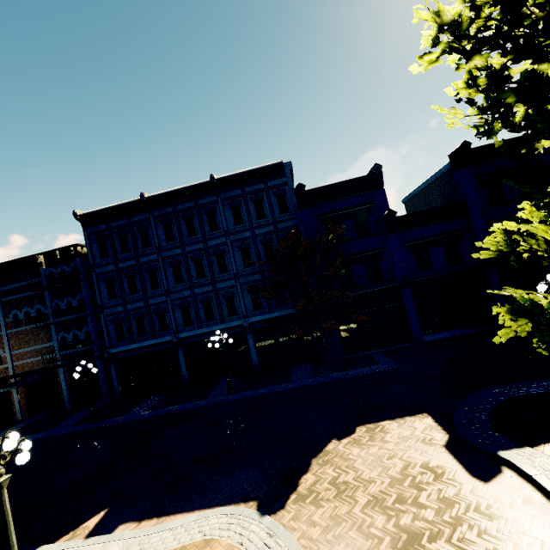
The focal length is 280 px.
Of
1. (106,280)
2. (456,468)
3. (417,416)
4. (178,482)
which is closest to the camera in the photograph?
(456,468)

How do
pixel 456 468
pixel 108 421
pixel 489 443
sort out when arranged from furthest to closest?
pixel 108 421 → pixel 489 443 → pixel 456 468

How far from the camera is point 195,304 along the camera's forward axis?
18906mm

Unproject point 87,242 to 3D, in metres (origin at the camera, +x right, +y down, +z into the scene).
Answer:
(-13.45, -2.31, 19.70)

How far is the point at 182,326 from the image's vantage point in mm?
19109

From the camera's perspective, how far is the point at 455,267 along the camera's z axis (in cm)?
1734

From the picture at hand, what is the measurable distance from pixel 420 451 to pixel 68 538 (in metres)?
10.2

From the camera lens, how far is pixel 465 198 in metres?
17.3

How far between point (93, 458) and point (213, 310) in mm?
9629

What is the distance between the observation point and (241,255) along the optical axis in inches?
744

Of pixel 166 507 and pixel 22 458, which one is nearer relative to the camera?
pixel 22 458

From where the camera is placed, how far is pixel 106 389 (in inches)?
800

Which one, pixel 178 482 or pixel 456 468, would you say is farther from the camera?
pixel 178 482

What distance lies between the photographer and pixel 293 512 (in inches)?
267

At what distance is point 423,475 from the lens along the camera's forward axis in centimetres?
700

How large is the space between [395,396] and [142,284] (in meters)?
16.9

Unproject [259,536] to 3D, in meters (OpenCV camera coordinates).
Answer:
(-0.34, 5.97, 6.27)

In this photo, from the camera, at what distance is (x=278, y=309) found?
18.6 meters

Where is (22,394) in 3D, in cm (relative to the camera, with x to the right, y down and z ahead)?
(-1920, 906, 2094)

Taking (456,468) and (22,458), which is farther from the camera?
(456,468)

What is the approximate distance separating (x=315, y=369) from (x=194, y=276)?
1017 cm

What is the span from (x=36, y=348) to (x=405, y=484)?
1010 inches

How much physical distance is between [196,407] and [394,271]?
14.3 meters
